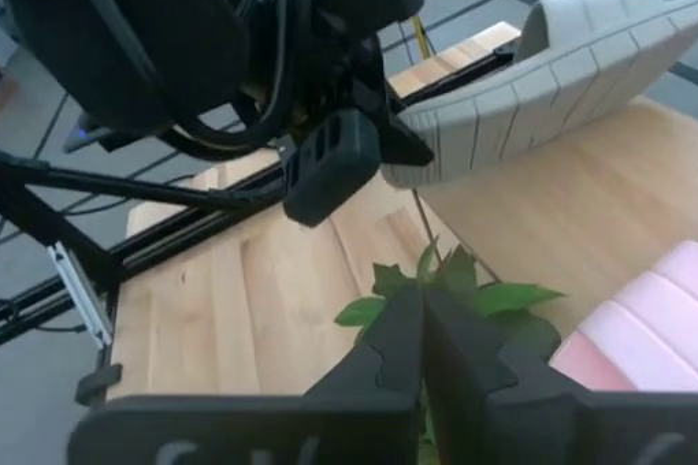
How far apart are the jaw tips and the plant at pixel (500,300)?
I'd put it at 5.8 inches.

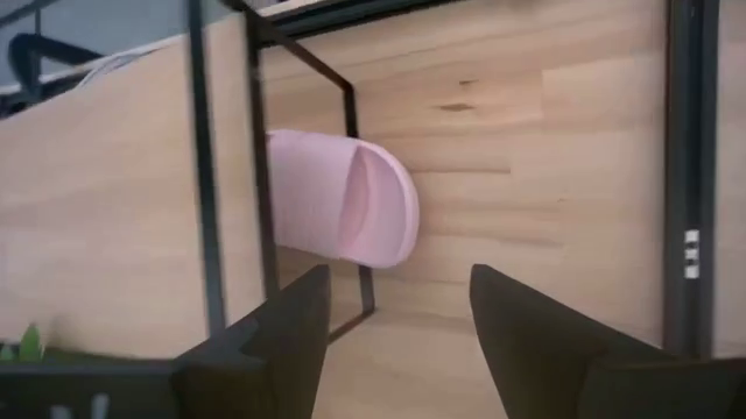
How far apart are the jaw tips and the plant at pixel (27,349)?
I'd put it at 12.7 inches.

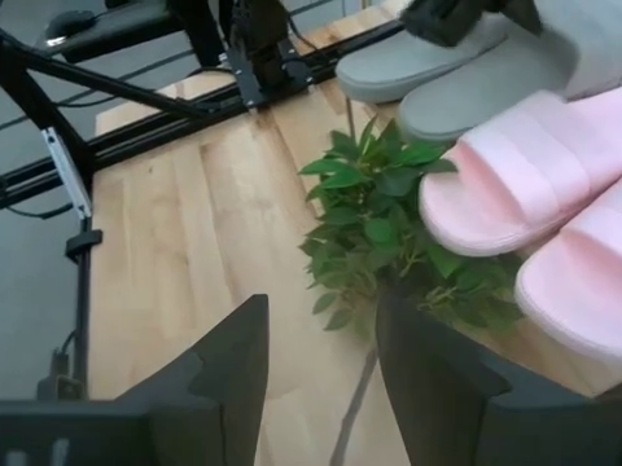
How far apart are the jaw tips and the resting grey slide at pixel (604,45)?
I'd put it at 14.1 inches.

